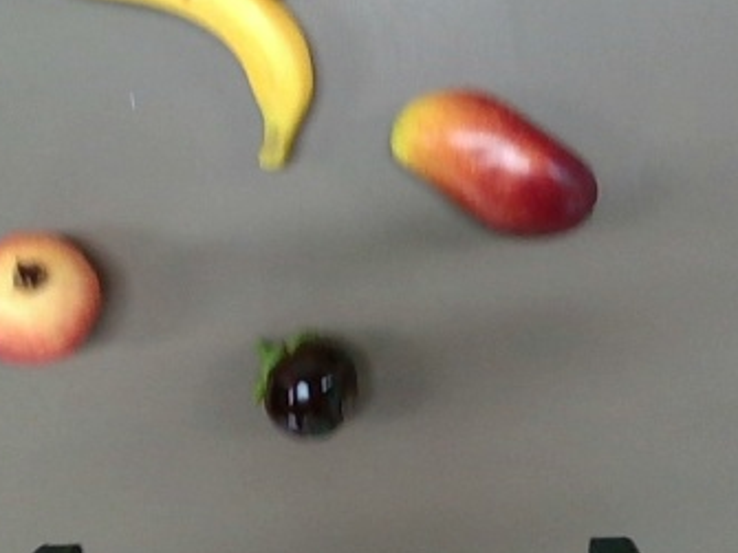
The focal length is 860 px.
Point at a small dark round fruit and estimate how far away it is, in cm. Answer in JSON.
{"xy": [313, 384], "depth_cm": 51.0}
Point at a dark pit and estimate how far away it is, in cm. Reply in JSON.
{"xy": [31, 274], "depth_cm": 47.9}
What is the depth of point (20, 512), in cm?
58.7
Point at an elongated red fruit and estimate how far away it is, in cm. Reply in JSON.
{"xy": [498, 161], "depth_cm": 46.8}
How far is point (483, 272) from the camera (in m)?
0.54
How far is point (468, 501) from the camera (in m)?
0.57
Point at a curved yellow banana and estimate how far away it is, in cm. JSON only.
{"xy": [197, 3], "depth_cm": 46.8}
